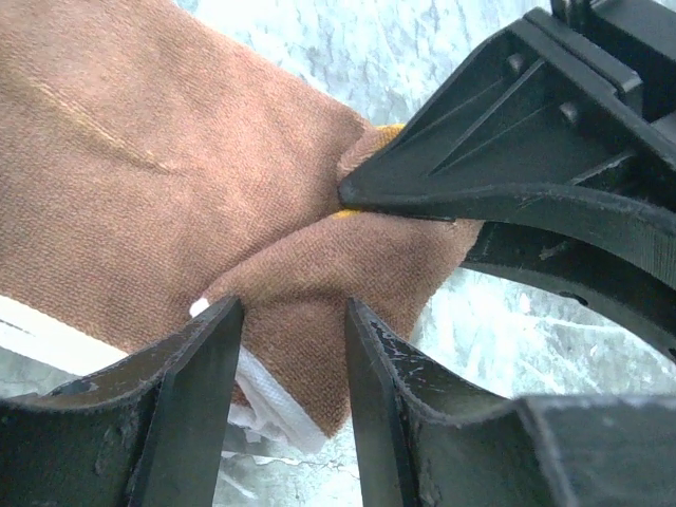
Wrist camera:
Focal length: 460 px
- If you measured straight from the point at <77, 436> to the point at <106, 110> with a ruler, what would you get?
A: 1072 mm
B: 532 mm
C: 131 mm
D: 264 mm
- C
- If you measured straight from the point at <574, 44> to the point at <145, 107> with a ruler, what would you get?
A: 136 mm
B: 209 mm
- A
- If you measured straight from the point at <287, 162> to the point at <23, 192> with a ruler, what would you get?
A: 89 mm
B: 178 mm
C: 44 mm
- A
- Which has the larger depth value, the point at <77, 436> or the point at <423, 36>?
A: the point at <423, 36>
B: the point at <77, 436>
- A
- Which one is less deep in the scene, the point at <287, 162> or the point at <106, 110>?
A: the point at <287, 162>
B: the point at <106, 110>
- B
